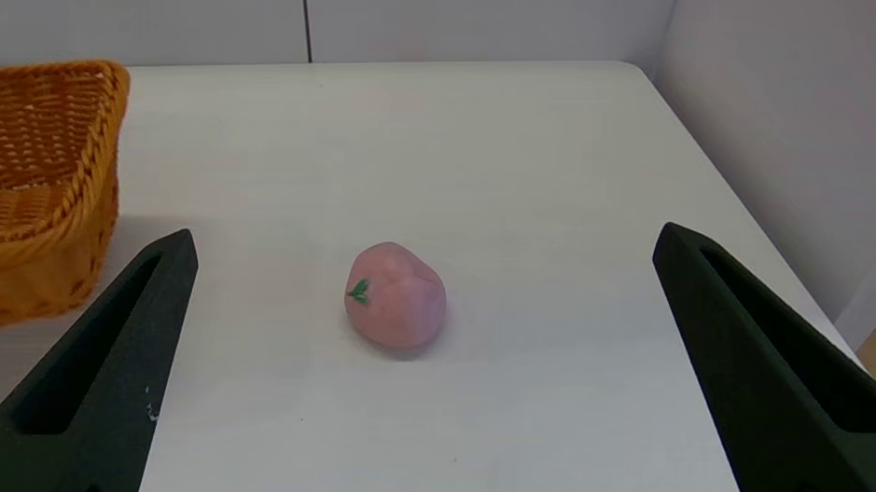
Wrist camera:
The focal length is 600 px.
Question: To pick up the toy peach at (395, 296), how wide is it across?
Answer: 0.056 meters

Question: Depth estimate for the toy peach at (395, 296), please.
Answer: 0.308 meters

